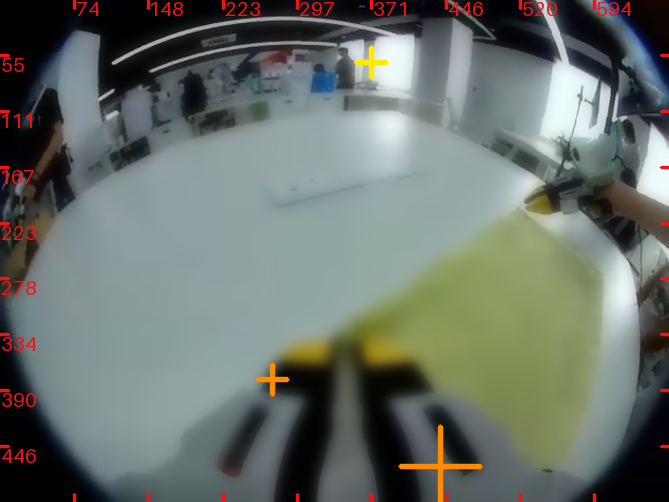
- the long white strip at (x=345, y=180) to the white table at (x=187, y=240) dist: 0.221 m
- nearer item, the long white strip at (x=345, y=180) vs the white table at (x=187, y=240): the white table
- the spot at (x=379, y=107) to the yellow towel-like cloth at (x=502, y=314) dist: 3.091 m
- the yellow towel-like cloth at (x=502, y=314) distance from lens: 0.145 m
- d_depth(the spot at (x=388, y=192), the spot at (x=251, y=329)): 0.149 m
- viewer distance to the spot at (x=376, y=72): 4.273 m
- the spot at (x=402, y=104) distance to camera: 2.324 m
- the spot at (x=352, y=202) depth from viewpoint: 0.266 m
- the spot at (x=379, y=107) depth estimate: 2.539 m
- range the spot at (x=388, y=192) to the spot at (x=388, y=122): 0.522 m
